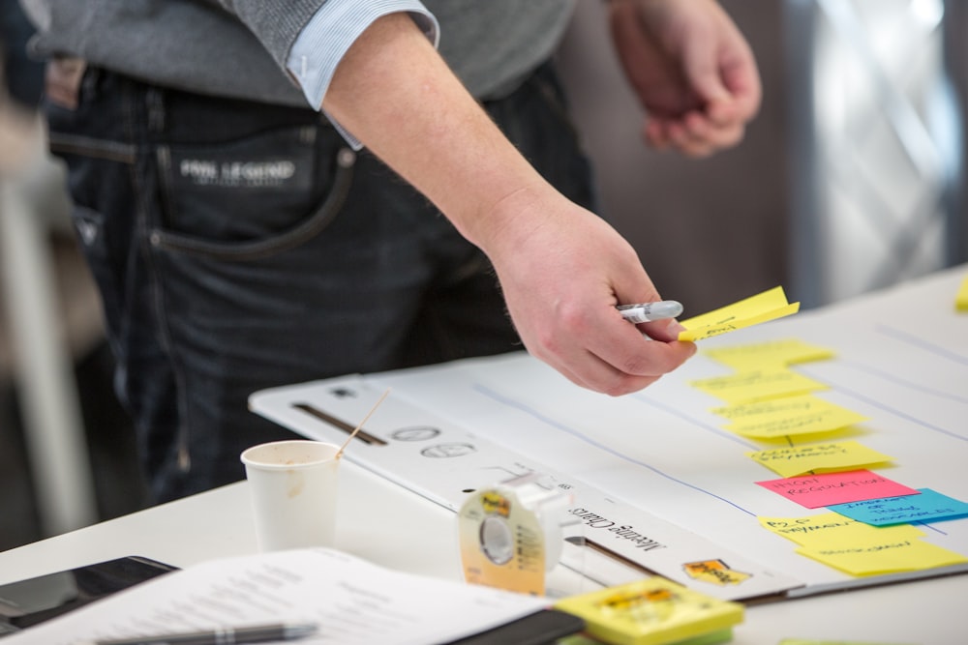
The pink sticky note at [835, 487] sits 121.7 cm from the camera.
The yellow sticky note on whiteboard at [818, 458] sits 126.8 cm from the camera.
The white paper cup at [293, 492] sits 111.5 cm from the camera.
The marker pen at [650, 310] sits 117.0 cm from the camera.
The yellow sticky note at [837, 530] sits 114.5 cm from the camera.
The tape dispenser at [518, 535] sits 104.4 cm from the camera.
